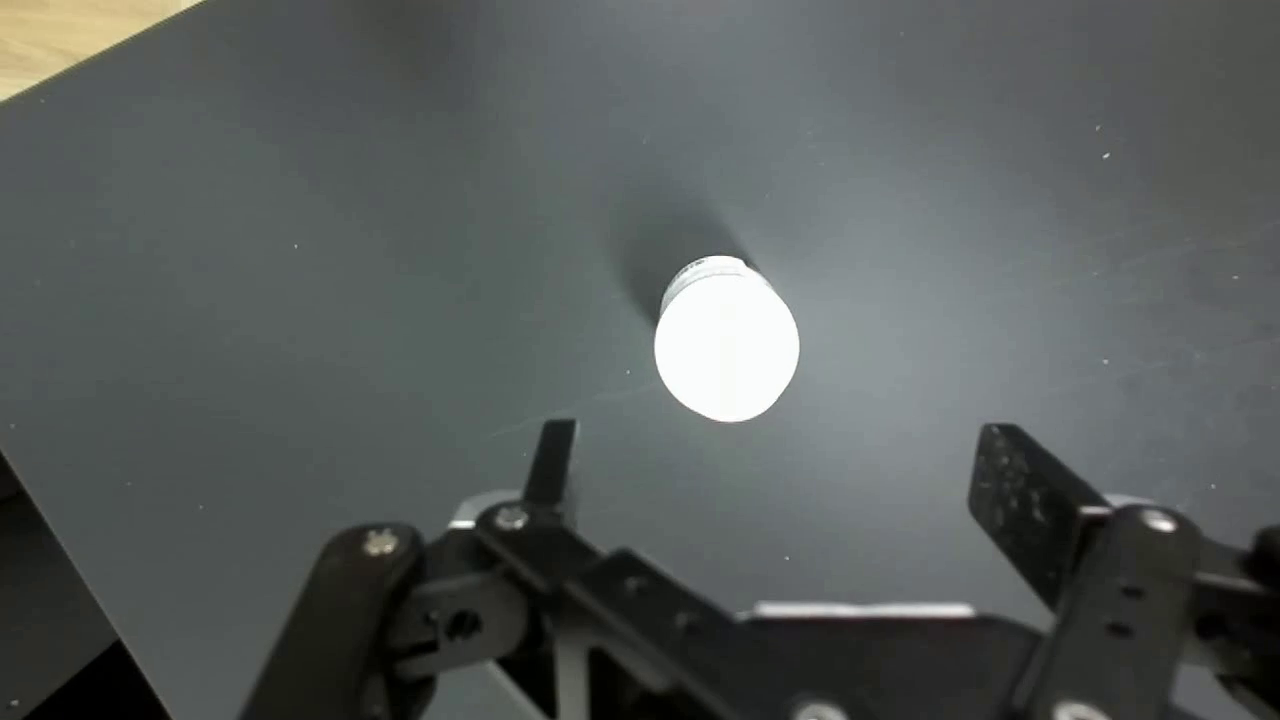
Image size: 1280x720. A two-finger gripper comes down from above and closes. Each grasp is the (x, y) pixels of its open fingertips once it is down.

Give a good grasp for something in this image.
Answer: [[632, 358], [817, 314]]

